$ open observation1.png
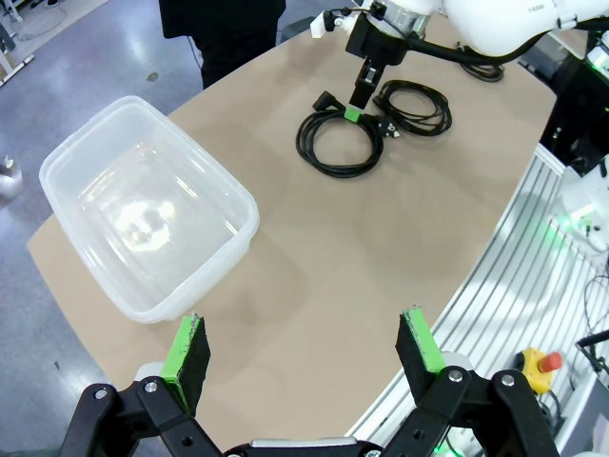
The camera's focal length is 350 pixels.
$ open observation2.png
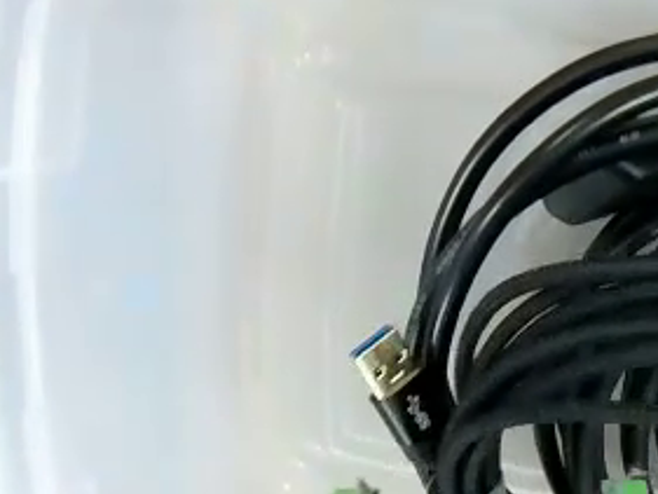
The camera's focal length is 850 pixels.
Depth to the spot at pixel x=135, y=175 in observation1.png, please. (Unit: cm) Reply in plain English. The depth is 53.6 centimeters.
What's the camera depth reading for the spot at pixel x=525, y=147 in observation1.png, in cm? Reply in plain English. I'd estimate 64.3 centimeters.
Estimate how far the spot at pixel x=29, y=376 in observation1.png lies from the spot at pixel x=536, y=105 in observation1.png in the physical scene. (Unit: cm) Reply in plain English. Approximately 216.4 centimeters.
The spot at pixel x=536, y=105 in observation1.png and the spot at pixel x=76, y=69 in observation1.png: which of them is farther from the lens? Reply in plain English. I think the spot at pixel x=76, y=69 in observation1.png.
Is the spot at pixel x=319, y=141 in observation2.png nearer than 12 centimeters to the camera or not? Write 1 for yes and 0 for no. 0
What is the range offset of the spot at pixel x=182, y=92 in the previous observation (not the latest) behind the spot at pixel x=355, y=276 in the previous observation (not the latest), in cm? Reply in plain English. Depth difference is 132.4 centimeters.
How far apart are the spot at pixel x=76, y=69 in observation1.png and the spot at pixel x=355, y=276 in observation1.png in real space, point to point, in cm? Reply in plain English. I'd say 259.5 centimeters.
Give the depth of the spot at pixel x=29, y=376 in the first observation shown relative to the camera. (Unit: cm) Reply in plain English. The depth is 113.2 centimeters.
